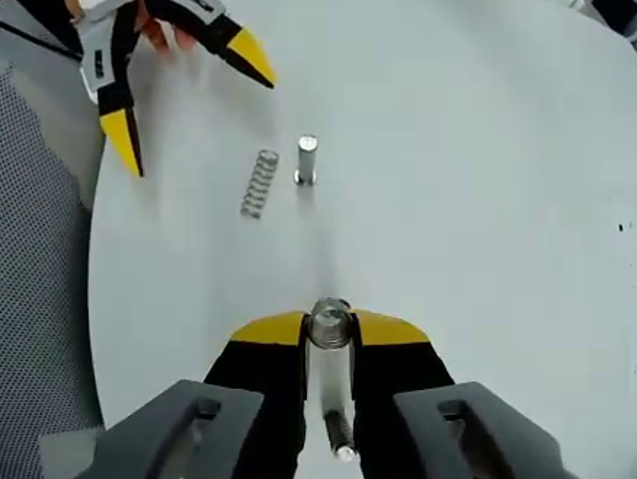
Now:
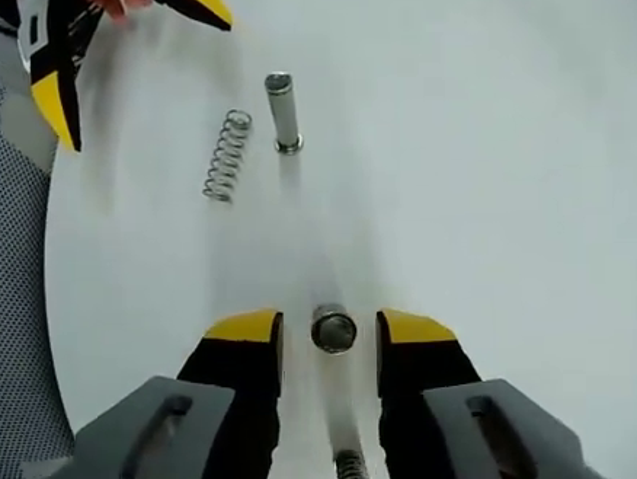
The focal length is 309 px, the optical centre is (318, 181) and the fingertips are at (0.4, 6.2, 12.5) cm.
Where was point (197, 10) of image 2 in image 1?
[245, 67]
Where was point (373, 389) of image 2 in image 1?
[348, 389]
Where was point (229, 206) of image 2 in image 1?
[258, 222]
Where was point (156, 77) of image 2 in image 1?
[197, 107]
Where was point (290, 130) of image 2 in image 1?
[308, 169]
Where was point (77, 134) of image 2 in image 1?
[140, 161]
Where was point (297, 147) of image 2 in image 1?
[312, 182]
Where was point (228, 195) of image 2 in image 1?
[258, 214]
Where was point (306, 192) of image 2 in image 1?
[317, 217]
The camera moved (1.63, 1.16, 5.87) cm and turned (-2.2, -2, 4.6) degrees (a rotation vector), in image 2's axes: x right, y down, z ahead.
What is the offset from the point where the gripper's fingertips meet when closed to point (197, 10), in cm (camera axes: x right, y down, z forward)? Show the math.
Match in image 1: (245, 67)
Lens distortion: too large to triangulate
Estimated depth ~ 14.9 cm
Right of the camera ~ -7.0 cm
Down from the camera ~ -9.8 cm
From the fingertips = (right, down, depth) - fingertips = (-7.0, -9.8, 14.9) - (0.4, 6.2, 12.5) = (-7.4, -16.0, 2.4) cm
Is that point where the fingertips would close? no
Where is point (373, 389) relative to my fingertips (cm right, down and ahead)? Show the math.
Match in image 1: (348, 389)
Lens distortion: too large to triangulate
Estimated depth ~ 13.2 cm
Right of the camera ~ 2.8 cm
Down from the camera ~ 10.8 cm
From the fingertips = (right, down, depth) - fingertips = (2.8, 10.8, 13.2) - (0.4, 6.2, 12.5) = (2.4, 4.6, 0.7) cm
Is that point where the fingertips would close? no
